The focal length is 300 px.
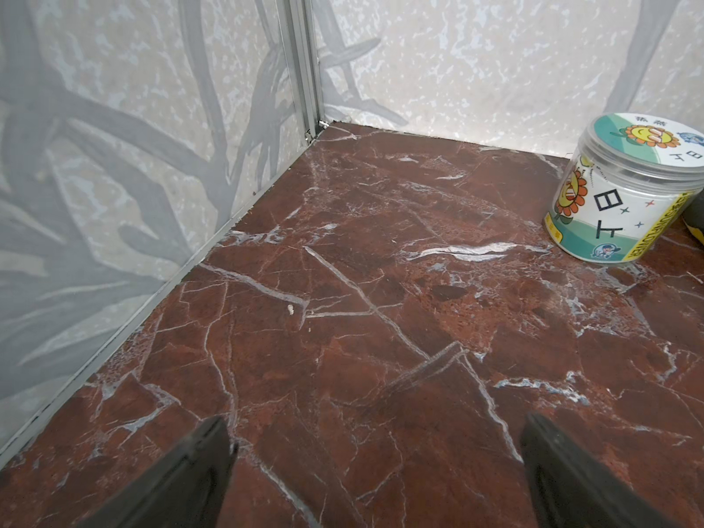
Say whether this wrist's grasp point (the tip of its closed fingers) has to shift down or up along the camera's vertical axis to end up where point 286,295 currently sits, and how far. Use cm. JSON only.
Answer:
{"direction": "up", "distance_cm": 2.7}

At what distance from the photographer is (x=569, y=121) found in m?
0.349

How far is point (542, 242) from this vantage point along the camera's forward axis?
253mm

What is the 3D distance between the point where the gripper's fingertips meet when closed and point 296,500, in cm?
9.2

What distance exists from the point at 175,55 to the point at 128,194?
0.408ft

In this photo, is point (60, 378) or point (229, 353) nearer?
point (229, 353)

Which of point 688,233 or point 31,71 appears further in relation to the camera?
point 688,233

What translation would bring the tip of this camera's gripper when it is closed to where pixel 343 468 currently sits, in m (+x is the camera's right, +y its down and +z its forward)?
(-0.012, 0.053, 0.064)

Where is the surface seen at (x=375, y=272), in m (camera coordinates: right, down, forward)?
(0.021, 0.007, 0.245)

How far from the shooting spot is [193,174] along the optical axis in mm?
322

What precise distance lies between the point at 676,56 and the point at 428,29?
0.260m

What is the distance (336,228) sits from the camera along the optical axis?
0.930ft

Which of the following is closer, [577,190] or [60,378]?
[577,190]

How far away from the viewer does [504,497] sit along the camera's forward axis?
144mm

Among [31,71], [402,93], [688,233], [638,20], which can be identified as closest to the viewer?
[31,71]

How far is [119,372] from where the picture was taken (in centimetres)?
20.6

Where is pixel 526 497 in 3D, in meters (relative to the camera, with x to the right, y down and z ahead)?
(0.089, 0.111, 0.143)

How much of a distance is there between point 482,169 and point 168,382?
0.347m

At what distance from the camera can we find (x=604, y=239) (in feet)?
0.712

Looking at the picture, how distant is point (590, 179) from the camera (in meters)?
0.206

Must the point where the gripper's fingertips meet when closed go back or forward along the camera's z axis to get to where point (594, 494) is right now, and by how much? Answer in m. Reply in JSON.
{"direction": "back", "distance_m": 0.036}

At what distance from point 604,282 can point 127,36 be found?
415mm

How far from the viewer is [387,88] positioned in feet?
1.352

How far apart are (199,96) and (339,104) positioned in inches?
8.29

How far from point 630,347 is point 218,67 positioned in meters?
0.429

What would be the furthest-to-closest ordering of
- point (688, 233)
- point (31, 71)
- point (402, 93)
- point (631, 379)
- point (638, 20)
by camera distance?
1. point (402, 93)
2. point (638, 20)
3. point (688, 233)
4. point (31, 71)
5. point (631, 379)

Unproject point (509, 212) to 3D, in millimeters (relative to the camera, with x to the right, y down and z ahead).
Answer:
(157, -48, 283)
